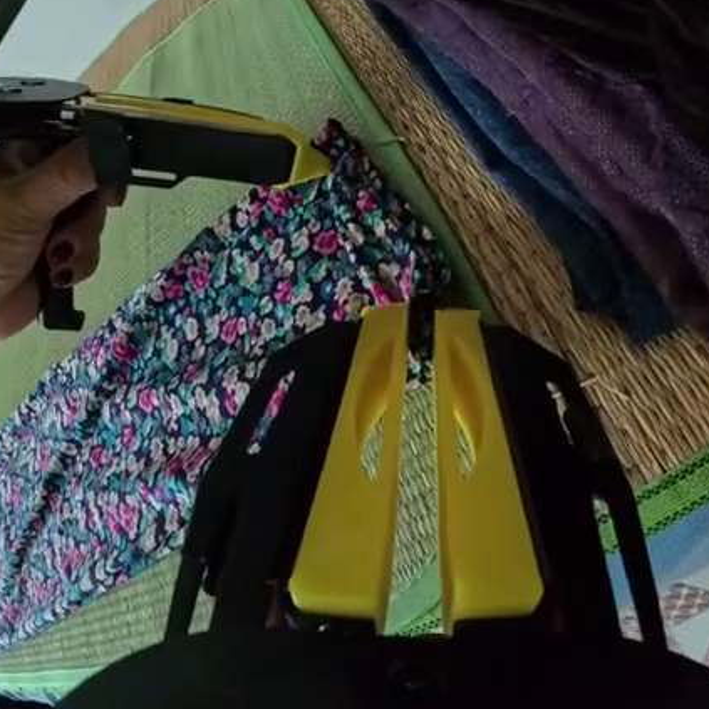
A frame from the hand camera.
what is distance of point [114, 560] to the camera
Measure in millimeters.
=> The camera is 362 millimeters from point [114, 560].
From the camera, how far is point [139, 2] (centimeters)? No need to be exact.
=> Estimated at 92 centimeters.
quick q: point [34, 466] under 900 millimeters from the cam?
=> Yes.
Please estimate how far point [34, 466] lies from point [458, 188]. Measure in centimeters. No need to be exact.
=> The distance is about 56 centimeters.
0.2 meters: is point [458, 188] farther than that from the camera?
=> Yes.
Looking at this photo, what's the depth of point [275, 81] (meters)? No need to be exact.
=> I'd say 0.49 meters.
